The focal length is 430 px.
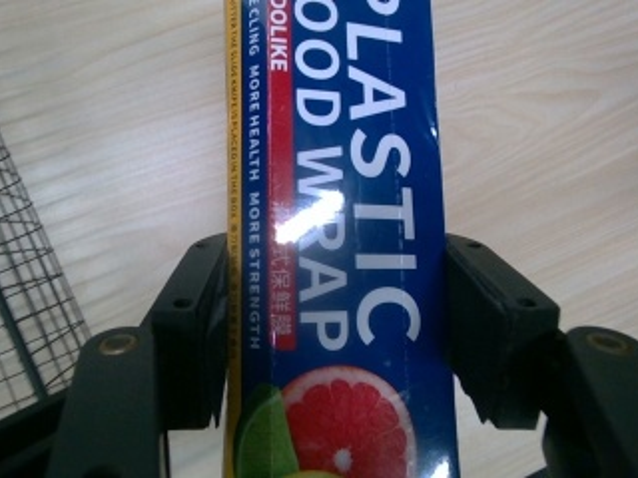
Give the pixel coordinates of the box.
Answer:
(347,200)

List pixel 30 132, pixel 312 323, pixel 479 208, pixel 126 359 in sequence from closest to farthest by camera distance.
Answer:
pixel 126 359
pixel 312 323
pixel 30 132
pixel 479 208

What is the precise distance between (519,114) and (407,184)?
0.259m

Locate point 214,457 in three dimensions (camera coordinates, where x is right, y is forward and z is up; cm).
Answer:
(-6.7, 27.0, -13.9)

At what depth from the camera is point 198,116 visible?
263 mm

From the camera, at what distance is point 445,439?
0.088 m

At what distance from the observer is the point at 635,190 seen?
0.336 metres

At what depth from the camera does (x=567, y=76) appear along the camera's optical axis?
321 mm

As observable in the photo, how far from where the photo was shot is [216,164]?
0.266 meters

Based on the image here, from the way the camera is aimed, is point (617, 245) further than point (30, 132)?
Yes

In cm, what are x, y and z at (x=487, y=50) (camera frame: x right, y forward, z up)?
(11.6, 30.6, 13.0)

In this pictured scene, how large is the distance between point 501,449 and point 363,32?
31.7 cm

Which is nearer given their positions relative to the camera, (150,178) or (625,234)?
(150,178)

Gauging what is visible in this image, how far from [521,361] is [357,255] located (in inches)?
1.37

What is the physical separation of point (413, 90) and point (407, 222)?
3.3cm

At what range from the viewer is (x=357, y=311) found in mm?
89

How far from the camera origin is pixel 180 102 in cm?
26.0

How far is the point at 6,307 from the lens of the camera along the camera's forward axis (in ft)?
0.454
